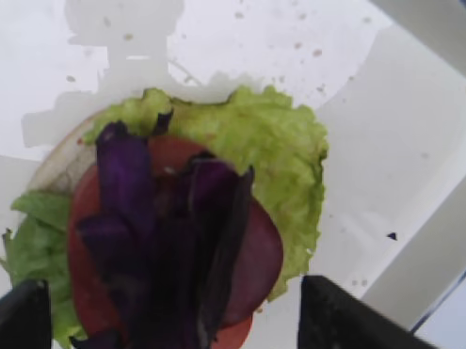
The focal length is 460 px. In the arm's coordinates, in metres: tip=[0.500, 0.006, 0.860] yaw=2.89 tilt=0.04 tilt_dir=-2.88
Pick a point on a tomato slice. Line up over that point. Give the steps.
Tomato slice: at (243, 272)
Spot straight below the gripper: (173, 285)
Error right in the picture ~ 0.025 m
Error up in the picture ~ -0.007 m (as if seen from straight overhead; perspective puts the point's pixel above the landing spot)
Picture right, in the arm's axes = (cos(yaw), sin(yaw)) = (cos(2.89), sin(2.89)) = (-0.969, 0.249)
Picture up, in the arm's axes = (-sin(yaw), cos(yaw)) = (-0.249, -0.969)
Move = error right * picture right + error up * picture up = 0.025 * (-0.969, 0.249) + (-0.007) * (-0.249, -0.969) = (-0.022, 0.013) m
New position = tip + move = (0.500, 0.006) + (-0.022, 0.013) = (0.478, 0.019) m
Distance to move = sqrt((-0.022)**2 + 0.013**2) = 0.026 m
Lined up before moving (within 0.02 m)? 0.026 >= 0.02, so no
